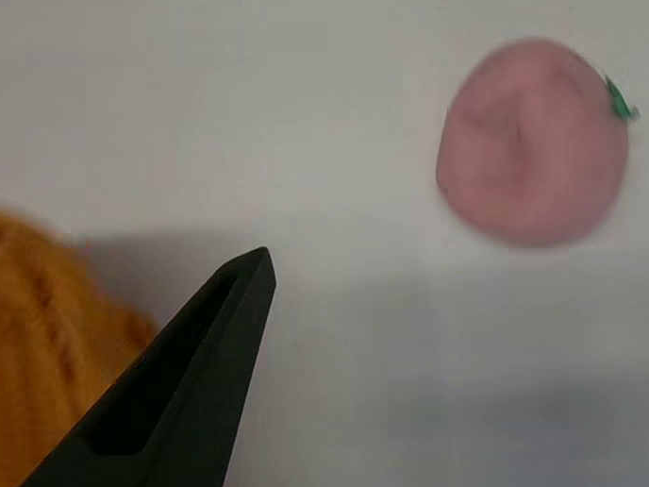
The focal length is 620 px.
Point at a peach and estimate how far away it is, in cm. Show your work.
Pixel: (533, 143)
Endpoints: (495, 239), (575, 52)
Apparent size = √((575 - 495)² + (239 - 52)²) = 203 px
Physical size ≈ 8.4 cm
Depth = focal length · physical size / apparent size = 620 · 8.4 / 203 = 25.7 cm
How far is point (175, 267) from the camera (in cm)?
24.8
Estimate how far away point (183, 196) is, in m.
0.246
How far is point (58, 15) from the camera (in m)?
0.237
